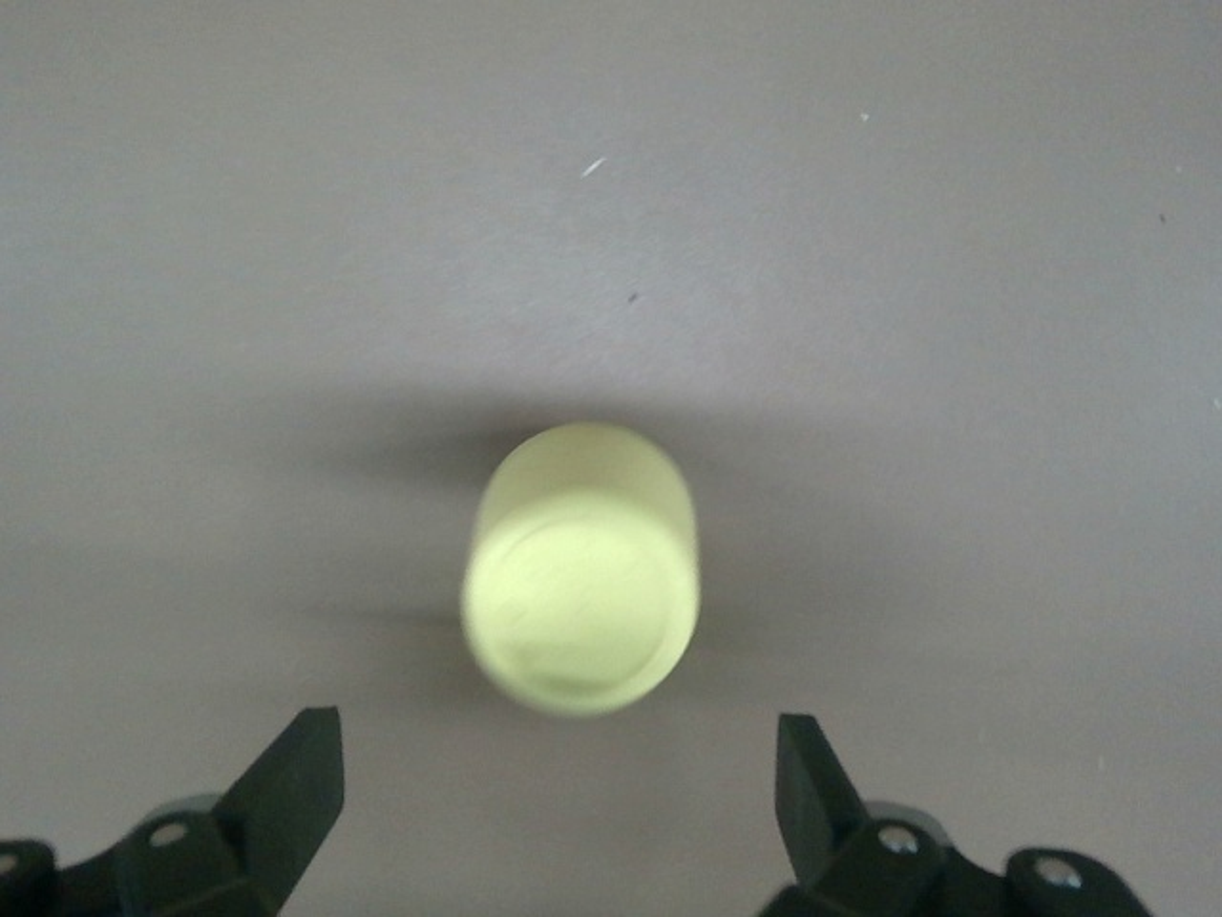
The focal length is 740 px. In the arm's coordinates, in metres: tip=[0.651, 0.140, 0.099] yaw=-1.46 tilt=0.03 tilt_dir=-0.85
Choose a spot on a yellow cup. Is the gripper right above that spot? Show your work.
Yellow cup: pixel (583, 568)
Spot straight below the gripper: (569, 694)
Offset right in the image ≈ 0.004 m
Offset up in the image ≈ 0.032 m
Image right, in the arm's axes = (cos(yaw), sin(yaw)) = (cos(-1.46), sin(-1.46)) = (0.111, -0.994)
Image up, in the arm's axes = (-sin(yaw), cos(yaw)) = (0.994, 0.111)
Move = offset right * image right + offset up * image up = 0.004 * (0.111, -0.994) + 0.032 * (0.994, 0.111) = (0.032, 0.000) m
Goal = tip + move = (0.651, 0.140) + (0.032, 0.000) = (0.683, 0.140) m
Distance to move = sqrt(0.032^2 + 0.000^2) = 0.032 m
Lined up (within 0.02 m)? 0.032 >= 0.02, so no
